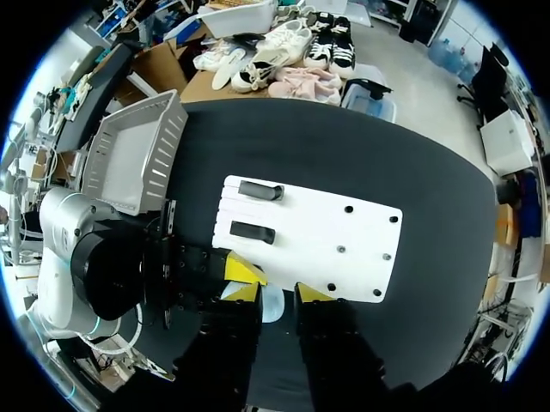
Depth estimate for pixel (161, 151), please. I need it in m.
around 0.27 m
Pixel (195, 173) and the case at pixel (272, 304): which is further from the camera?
pixel (195, 173)
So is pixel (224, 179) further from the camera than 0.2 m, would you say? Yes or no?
yes
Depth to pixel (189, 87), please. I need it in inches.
around 24 in
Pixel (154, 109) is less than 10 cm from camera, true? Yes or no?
no
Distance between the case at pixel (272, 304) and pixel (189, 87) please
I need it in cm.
around 91 cm
